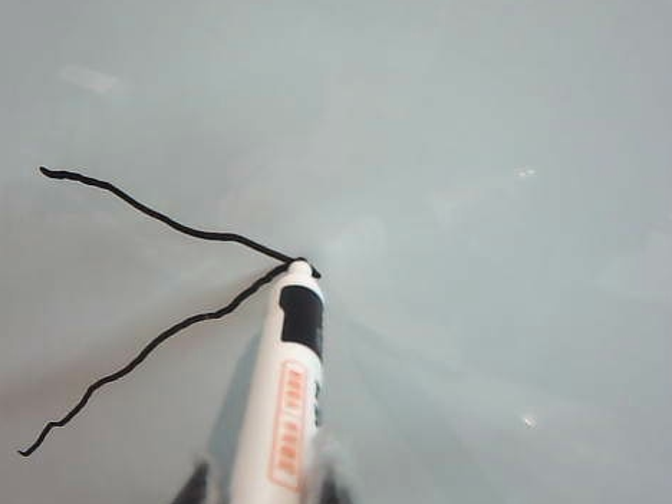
the point at column 88, row 392 depth value	27 centimetres
the point at column 28, row 342 depth value	26 centimetres
the point at column 52, row 379 depth value	27 centimetres
the point at column 112, row 463 depth value	27 centimetres
